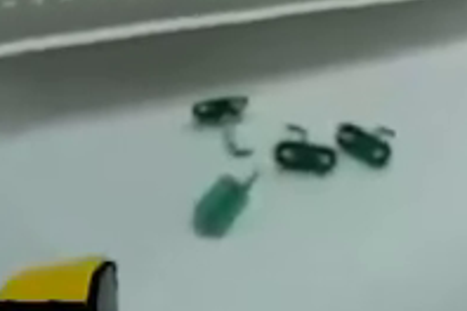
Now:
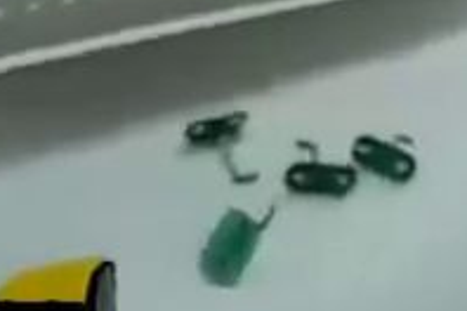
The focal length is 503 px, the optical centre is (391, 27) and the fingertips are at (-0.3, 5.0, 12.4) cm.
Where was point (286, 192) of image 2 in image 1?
[275, 166]
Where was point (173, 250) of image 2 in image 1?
[171, 212]
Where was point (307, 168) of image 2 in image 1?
[294, 146]
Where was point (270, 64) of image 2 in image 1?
[274, 60]
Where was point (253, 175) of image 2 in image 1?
[249, 150]
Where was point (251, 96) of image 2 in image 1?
[256, 85]
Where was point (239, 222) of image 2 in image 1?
[230, 186]
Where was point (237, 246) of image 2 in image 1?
[226, 204]
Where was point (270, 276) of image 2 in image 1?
[256, 239]
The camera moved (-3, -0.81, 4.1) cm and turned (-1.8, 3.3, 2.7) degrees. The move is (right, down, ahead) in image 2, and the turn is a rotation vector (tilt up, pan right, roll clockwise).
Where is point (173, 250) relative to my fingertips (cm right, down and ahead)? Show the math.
Same point in image 1: (171, 212)
Lens distortion: too large to triangulate
Depth by eye ≈ 23.3 cm
Right of the camera ≈ -11.8 cm
Down from the camera ≈ 12.0 cm
Offset = (right, down, depth) − fingertips = (-11.8, 12.0, 23.3) − (-0.3, 5.0, 12.4) = (-11.5, 7.0, 10.9) cm
Between the fingers? no
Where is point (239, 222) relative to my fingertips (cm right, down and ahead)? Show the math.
Same point in image 1: (230, 186)
Lens distortion: significant, but it mostly cancels in the depth
With the camera's turn undone = (230, 186) rotated by (1.8, -3.3, -2.7) degrees = (207, 180)
Parallax in y = 180 − 222 = -42 px
Pixels from centre = 180 − 27 = 153 px
Depth = (focal length × move down − pixels from centre × move ahead) / parallax = (503 × (-0.81) − 153 × 4.1) / (-42) = (-407.43 − 627.3) / (-42) = -1034.73 / (-42) = 24.6 cm
Right of the camera ≈ -8.1 cm
Down from the camera ≈ 10.4 cm
Offset = (right, down, depth) − fingertips = (-8.1, 10.4, 24.6) − (-0.3, 5.0, 12.4) = (-7.8, 5.4, 12.2) cm
Between the fingers? no
